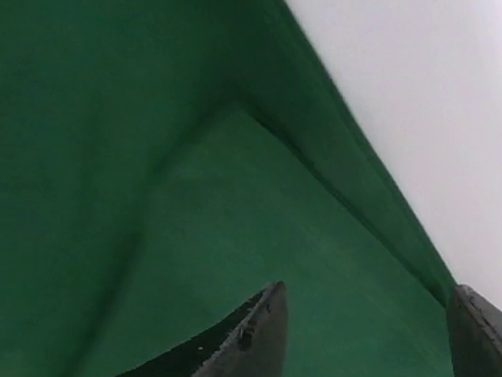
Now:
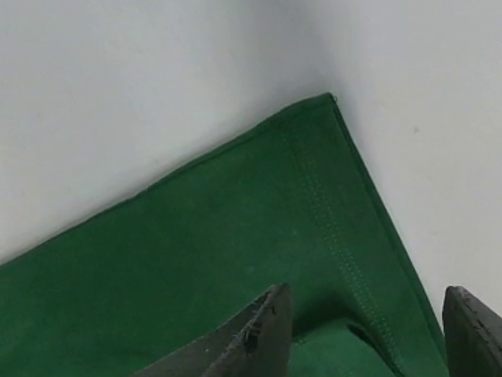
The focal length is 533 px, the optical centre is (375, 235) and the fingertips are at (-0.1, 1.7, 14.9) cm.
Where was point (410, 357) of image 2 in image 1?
[329, 157]
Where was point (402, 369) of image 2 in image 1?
[321, 172]
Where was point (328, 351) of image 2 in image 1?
[238, 154]
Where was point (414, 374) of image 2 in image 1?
[336, 178]
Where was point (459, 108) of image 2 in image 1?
out of view
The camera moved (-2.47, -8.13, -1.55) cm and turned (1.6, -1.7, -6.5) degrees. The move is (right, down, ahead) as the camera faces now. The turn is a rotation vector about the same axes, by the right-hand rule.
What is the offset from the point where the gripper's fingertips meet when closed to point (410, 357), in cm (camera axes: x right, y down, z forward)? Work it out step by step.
Same point in image 1: (329, 157)
Lens distortion: small
With the camera's turn undone = (329, 157) rotated by (-1.6, 1.7, 6.5) degrees = (353, 168)
Disparity in y = 168 − 357 = -189 px
Pixels from centre = 168 − 235 = -67 px
Depth = (focal length × move down − pixels from centre × move ahead) ÷ disparity = (533 × (-8.13) − (-67) × (-1.55)) ÷ (-189) = (-4333.29 − 103.85) ÷ (-189) = -4437.14 ÷ (-189) = 23.5 cm
Right of the camera = (x − centre x) × depth ÷ focal length = (410 − 375) × 23.5 ÷ 533 = 1.5 cm
Down from the camera = (y − centre y) × depth ÷ focal length = (357 − 235) × 23.5 ÷ 533 = 5.4 cm
Offset = (right, down, depth) − fingertips = (1.5, 5.4, 23.5) − (-0.1, 1.7, 14.9) = (1.6, 3.7, 8.6) cm
Between the fingers? no
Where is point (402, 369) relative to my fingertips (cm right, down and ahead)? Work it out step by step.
Same point in image 1: (321, 172)
Lens distortion: small
With the camera's turn undone = (321, 172) rotated by (-1.6, 1.7, 6.5) degrees = (344, 182)
Disparity in y = 182 − 369 = -187 px
Pixels from centre = 182 − 235 = -53 px
Depth = (focal length × move down − pixels from centre × move ahead) ÷ disparity = (533 × (-8.13) − (-53) × (-1.55)) ÷ (-187) = (-4333.29 − 82.15) ÷ (-187) = -4415.44 ÷ (-187) = 23.6 cm
Right of the camera = (x − centre x) × depth ÷ focal length = (402 − 375) × 23.6 ÷ 533 = 1.2 cm
Down from the camera = (y − centre y) × depth ÷ focal length = (369 − 235) × 23.6 ÷ 533 = 5.9 cm
Offset = (right, down, depth) − fingertips = (1.2, 5.9, 23.6) − (-0.1, 1.7, 14.9) = (1.3, 4.2, 8.7) cm
Between the fingers? no
